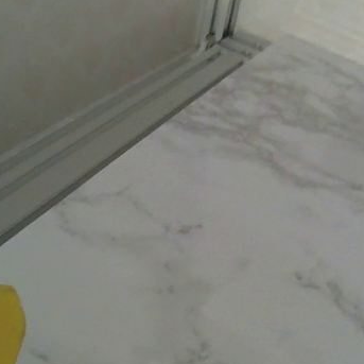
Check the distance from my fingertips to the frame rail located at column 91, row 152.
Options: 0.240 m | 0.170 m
0.240 m

